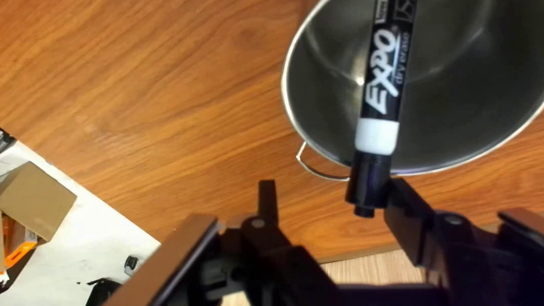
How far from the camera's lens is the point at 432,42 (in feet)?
0.620

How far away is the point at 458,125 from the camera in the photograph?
16.6 cm

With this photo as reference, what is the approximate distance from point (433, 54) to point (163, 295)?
0.173 meters

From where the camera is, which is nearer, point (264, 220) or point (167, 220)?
point (264, 220)

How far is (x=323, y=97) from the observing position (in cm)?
18.5

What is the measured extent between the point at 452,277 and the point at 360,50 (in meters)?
0.139

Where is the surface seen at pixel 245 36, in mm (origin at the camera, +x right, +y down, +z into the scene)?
(-15, -64, 206)

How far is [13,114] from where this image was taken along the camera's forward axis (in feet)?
0.901

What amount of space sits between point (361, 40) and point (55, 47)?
0.599 ft

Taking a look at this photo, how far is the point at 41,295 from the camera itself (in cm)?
233.5

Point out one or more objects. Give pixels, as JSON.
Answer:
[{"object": "white band", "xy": [376, 136]}]

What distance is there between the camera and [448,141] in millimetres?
164

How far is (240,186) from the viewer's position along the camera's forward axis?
29.4 cm

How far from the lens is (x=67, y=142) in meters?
0.288

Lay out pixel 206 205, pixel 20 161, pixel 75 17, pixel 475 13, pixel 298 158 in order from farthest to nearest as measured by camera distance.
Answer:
pixel 20 161
pixel 206 205
pixel 298 158
pixel 75 17
pixel 475 13

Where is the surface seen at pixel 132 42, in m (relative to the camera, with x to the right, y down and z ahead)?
(-0.082, -0.065, 0.219)

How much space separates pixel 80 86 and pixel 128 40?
0.183ft

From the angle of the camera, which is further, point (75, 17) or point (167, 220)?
point (167, 220)
